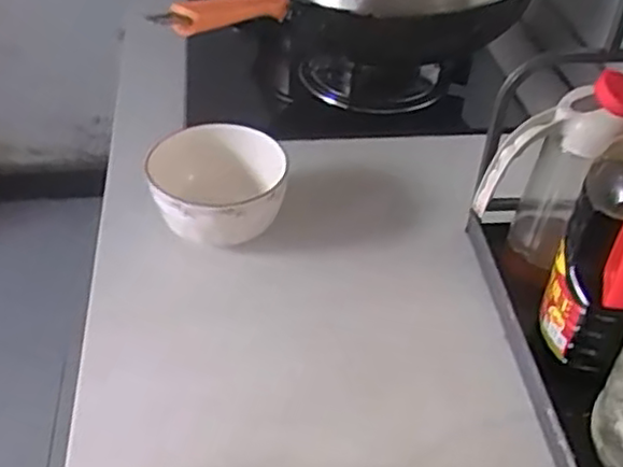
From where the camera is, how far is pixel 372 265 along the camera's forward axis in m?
0.725

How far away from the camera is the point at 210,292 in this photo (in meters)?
0.692

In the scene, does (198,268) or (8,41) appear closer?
(198,268)

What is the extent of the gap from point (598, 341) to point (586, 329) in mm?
13

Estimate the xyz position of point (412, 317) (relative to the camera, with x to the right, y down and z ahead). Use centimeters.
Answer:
(9.0, 7.6, 67.0)

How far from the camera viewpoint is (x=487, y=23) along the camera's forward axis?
77.7cm

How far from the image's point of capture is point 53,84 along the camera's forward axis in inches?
70.56

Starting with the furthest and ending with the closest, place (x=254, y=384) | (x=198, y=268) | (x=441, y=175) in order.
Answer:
(x=441, y=175) > (x=198, y=268) > (x=254, y=384)

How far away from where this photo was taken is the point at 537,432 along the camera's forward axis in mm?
572

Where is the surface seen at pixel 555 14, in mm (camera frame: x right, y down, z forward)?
(335, -301, 1039)

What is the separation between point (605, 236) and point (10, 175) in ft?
5.190

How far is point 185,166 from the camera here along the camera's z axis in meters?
0.758

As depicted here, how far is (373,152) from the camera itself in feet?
2.848

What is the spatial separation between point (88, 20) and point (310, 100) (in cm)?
87.5

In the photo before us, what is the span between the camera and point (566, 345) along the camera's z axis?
601 millimetres

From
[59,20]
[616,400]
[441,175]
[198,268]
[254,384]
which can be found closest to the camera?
[616,400]

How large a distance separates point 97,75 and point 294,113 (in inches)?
33.96

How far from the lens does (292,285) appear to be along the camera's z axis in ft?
2.309

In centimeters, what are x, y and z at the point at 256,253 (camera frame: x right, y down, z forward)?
(-5.4, 2.0, 73.5)

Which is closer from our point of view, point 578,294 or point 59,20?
point 578,294

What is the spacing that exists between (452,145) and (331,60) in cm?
17.3

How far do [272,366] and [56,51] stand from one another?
1.351m

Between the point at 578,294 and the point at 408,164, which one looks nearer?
the point at 578,294
